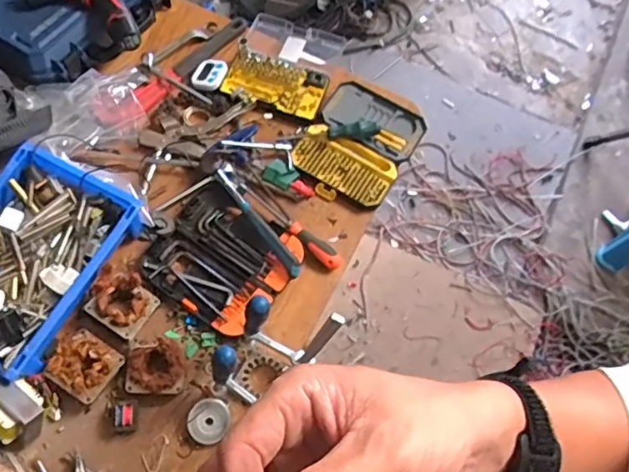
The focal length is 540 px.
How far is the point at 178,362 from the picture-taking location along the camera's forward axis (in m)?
0.773

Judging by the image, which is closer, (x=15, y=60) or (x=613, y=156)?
(x=15, y=60)

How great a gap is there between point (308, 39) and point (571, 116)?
1.497 metres

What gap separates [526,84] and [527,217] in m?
0.704

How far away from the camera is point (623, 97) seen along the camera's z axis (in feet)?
7.416

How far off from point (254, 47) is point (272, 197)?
0.346 m

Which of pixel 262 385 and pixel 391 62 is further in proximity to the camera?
pixel 391 62

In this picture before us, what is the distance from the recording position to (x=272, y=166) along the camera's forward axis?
95.4 centimetres

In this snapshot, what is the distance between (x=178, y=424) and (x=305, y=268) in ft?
1.037

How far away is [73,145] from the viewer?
2.982 ft

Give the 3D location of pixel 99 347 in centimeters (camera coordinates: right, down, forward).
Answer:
(-31.3, 16.2, 76.1)

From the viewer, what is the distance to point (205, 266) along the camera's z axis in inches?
34.46

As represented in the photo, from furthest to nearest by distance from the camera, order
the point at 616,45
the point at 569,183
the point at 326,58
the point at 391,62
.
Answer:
the point at 616,45 → the point at 391,62 → the point at 569,183 → the point at 326,58

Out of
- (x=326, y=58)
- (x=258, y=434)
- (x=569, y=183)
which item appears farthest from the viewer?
(x=569, y=183)

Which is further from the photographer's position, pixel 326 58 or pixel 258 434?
pixel 326 58

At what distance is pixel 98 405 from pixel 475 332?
1206mm

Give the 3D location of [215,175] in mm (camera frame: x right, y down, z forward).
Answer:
(-172, -103, 921)

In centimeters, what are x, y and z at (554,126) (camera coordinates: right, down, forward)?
(91.6, -41.9, 215.2)

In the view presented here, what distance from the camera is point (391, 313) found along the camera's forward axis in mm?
1661

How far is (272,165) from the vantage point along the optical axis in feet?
3.140

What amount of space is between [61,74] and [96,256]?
1.239 feet

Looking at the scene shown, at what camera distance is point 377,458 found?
0.197m

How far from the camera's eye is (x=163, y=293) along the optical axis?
2.771 ft
